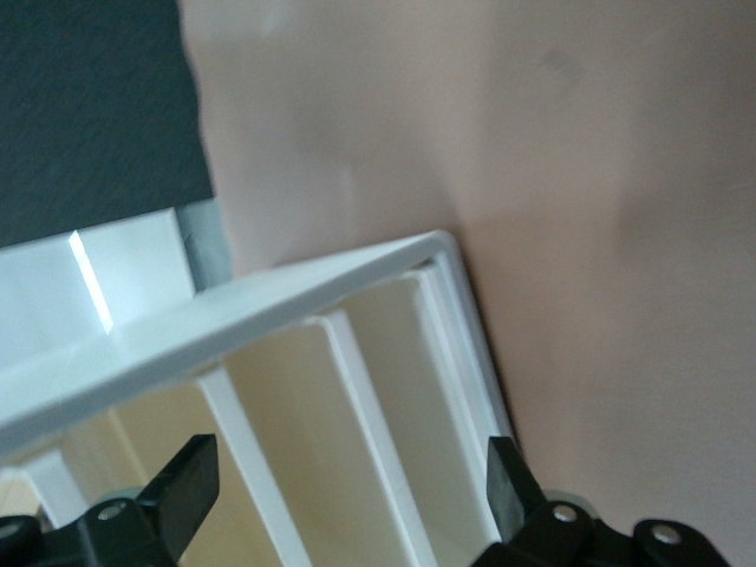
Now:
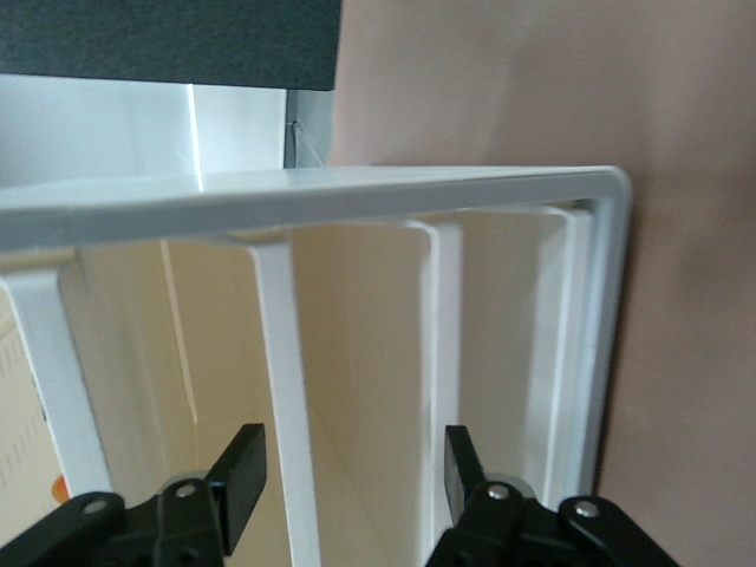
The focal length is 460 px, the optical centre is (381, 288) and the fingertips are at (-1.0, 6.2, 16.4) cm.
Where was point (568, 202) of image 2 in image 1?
[416, 264]
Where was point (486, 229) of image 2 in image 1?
[364, 304]
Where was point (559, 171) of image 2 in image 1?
[400, 247]
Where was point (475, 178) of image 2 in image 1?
[344, 273]
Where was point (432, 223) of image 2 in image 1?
[324, 314]
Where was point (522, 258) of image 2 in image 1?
[404, 310]
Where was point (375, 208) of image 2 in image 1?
[278, 321]
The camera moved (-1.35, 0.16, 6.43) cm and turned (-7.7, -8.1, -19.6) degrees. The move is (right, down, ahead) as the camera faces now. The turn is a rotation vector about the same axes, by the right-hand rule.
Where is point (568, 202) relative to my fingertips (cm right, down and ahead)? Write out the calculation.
In image 1: (416, 264)
Lens distortion: small
With the camera's turn undone = (416, 264) rotated by (7.7, 8.1, 19.6) degrees = (499, 226)
Parallax in x = 499 - 568 = -69 px
Pixels from centre = 499 - 381 = 118 px
Depth = (focal length · move right - pixels from centre · move ahead) / parallax = (460 · (-1.35) - 118 · 6.43) / (-69) = (-621 - 758.74) / (-69) = -1379.74 / (-69) = 20.0 cm
Right of the camera = (x - centre x) · depth / focal length = (568 - 381) · 20.0 / 460 = 8.1 cm
Down from the camera = (y - centre y) · depth / focal length = (202 - 288) · 20.0 / 460 = -3.7 cm
From the fingertips = (right, down, depth) - fingertips = (8.1, -3.7, 20.0) - (-1.0, 6.2, 16.4) = (9.1, -9.9, 3.6) cm
Between the fingers? no
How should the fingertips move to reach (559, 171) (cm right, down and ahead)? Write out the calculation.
In image 1: (400, 247)
Lens distortion: small
With the camera's turn undone = (400, 247) rotated by (7.7, 8.1, 19.6) degrees = (490, 204)
Parallax in x = 490 - 559 = -69 px
Pixels from centre = 490 - 381 = 109 px
Depth = (focal length · move right - pixels from centre · move ahead) / parallax = (460 · (-1.35) - 109 · 6.43) / (-69) = (-621 - 700.87) / (-69) = -1321.87 / (-69) = 19.2 cm
Right of the camera = (x - centre x) · depth / focal length = (559 - 381) · 19.2 / 460 = 7.4 cm
Down from the camera = (y - centre y) · depth / focal length = (171 - 288) · 19.2 / 460 = -4.9 cm
From the fingertips = (right, down, depth) - fingertips = (7.4, -4.9, 19.2) - (-1.0, 6.2, 16.4) = (8.4, -11.1, 2.8) cm
Between the fingers? no
